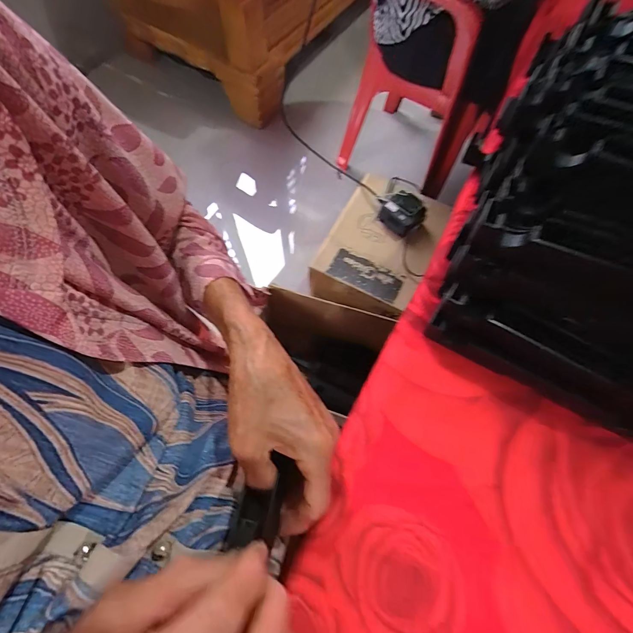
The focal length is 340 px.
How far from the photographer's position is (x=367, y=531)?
9.98 inches

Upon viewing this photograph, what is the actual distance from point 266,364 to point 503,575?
0.23 m

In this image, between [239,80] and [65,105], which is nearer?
[65,105]

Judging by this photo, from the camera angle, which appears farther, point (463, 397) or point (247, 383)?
point (463, 397)

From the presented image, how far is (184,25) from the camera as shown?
1.00 meters

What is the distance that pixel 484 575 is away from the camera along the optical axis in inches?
9.74

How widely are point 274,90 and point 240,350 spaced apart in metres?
1.09

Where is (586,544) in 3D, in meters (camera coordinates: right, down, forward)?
(0.207, 0.174, 0.258)

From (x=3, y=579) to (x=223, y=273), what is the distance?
220 millimetres

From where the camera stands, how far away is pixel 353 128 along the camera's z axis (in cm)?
118.0

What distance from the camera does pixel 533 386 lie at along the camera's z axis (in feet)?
1.00

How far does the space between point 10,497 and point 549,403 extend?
380 millimetres

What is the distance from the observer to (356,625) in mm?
230

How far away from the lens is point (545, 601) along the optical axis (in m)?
0.24

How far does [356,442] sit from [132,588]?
17.9 centimetres

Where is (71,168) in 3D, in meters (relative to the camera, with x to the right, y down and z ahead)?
(-0.122, -0.074, 0.168)

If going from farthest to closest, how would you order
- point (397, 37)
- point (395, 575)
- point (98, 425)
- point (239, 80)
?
1. point (239, 80)
2. point (397, 37)
3. point (395, 575)
4. point (98, 425)

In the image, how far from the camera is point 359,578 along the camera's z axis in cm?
24.0

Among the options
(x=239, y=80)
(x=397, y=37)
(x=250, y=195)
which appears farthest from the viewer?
(x=250, y=195)

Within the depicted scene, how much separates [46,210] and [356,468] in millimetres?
264

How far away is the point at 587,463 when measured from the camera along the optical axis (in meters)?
0.28

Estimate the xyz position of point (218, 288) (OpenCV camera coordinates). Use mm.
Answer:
(-81, -24, 279)

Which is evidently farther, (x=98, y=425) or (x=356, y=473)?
(x=356, y=473)
